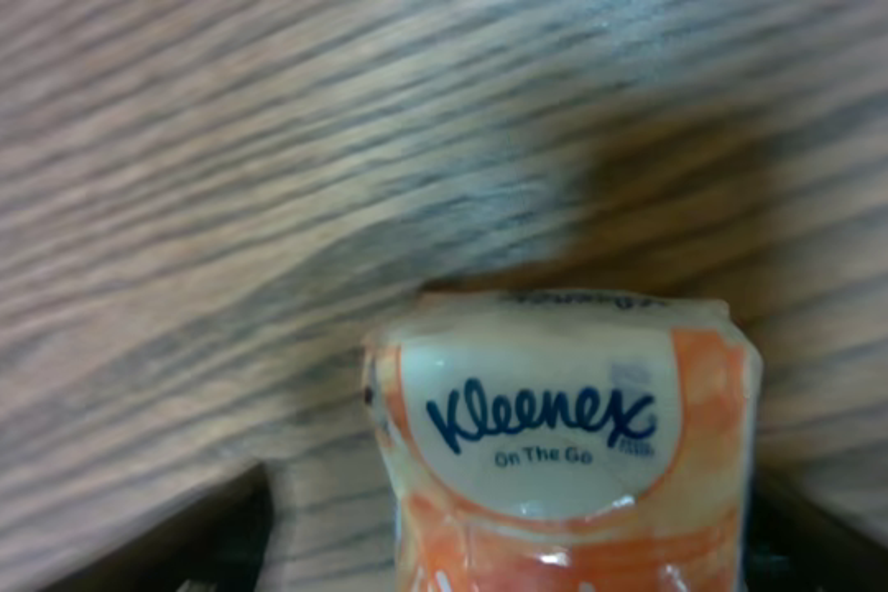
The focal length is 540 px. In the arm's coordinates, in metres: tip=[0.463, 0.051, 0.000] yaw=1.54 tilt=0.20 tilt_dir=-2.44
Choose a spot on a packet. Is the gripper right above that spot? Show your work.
Packet: at (559, 400)
Where the gripper would land: (500, 489)
Gap right in the picture ~ 0.010 m
Gap up in the picture ~ 0.027 m
Picture right, in the arm's axes = (cos(yaw), sin(yaw)) = (cos(1.54), sin(1.54)) = (0.031, 1.000)
Picture up, in the arm's axes = (-sin(yaw), cos(yaw)) = (-1.000, 0.031)
Move = gap right * picture right + gap up * picture up = 0.010 * (0.031, 1.000) + 0.027 * (-1.000, 0.031) = (-0.027, 0.011) m
Goal = tip + move = (0.463, 0.051) + (-0.027, 0.011) = (0.436, 0.062) m
Length of the move = sqrt((-0.027)**2 + 0.011**2) = 0.029 m
Lined up (within 0.02 m)? 0.029 >= 0.02, so no
